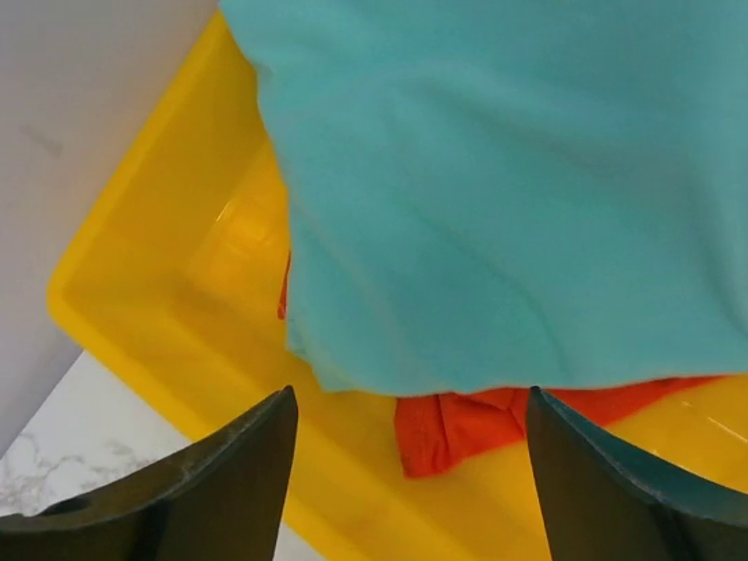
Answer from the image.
* **the yellow tray at <186, 314> lateral offset from jaws:** 11 cm left
* **sideways alignment to the teal t-shirt at <527, 178>:** 4 cm right
* **the orange-red t-shirt at <461, 422> left or right of hand:** right
